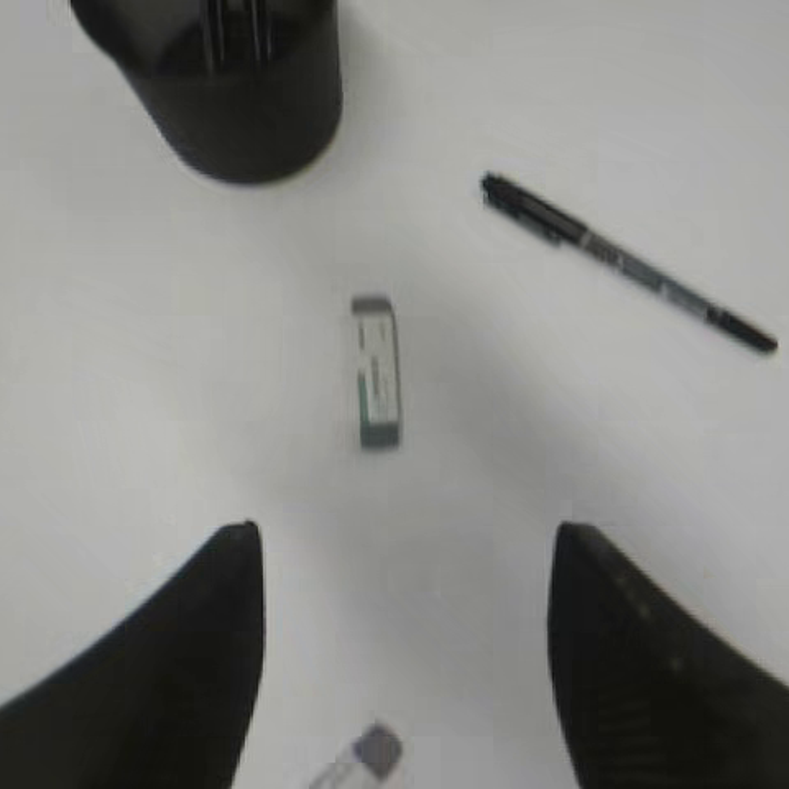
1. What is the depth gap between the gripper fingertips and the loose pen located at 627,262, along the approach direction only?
0.227 m
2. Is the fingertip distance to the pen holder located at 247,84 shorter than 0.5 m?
yes
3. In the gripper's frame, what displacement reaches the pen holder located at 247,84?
left by 0.057 m, up by 0.066 m and forward by 0.206 m
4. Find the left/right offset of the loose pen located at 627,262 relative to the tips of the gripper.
right by 0.091 m
